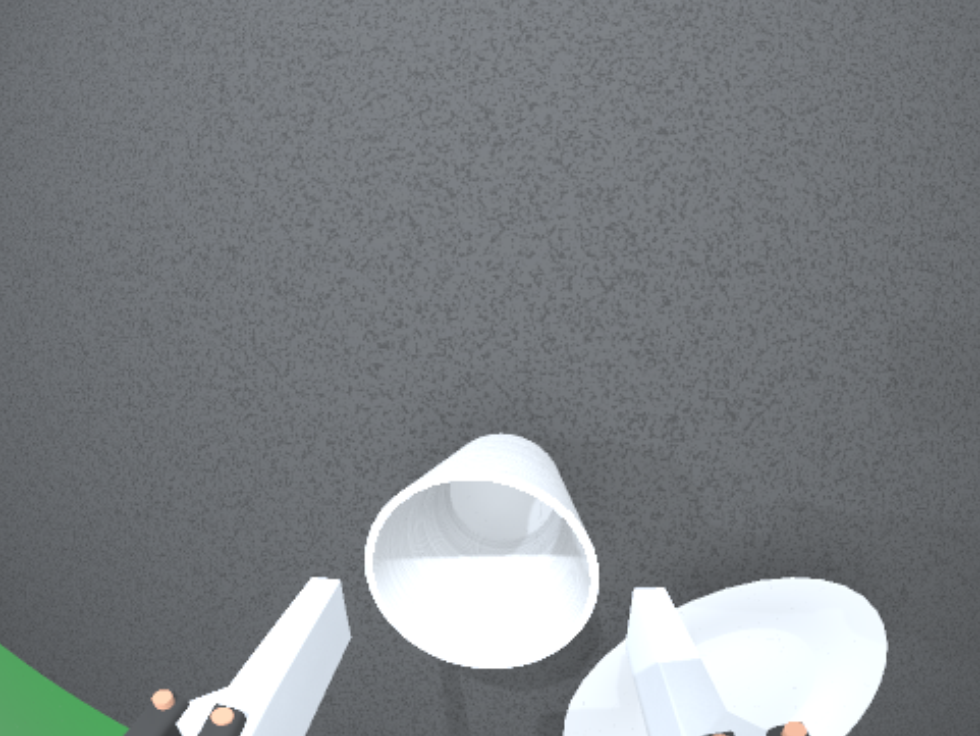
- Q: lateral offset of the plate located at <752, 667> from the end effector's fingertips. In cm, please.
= right 15.6
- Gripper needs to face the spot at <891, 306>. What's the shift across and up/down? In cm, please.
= right 20.5, up 9.0
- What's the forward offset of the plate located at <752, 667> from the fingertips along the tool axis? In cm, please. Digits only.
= 11.2
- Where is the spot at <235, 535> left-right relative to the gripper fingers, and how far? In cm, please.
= left 17.0
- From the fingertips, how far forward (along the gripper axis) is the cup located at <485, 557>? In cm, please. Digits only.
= 10.4
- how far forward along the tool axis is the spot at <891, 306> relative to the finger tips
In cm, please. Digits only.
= 11.0
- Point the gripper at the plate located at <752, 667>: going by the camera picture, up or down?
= down
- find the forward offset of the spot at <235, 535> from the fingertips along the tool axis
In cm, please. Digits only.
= 13.4
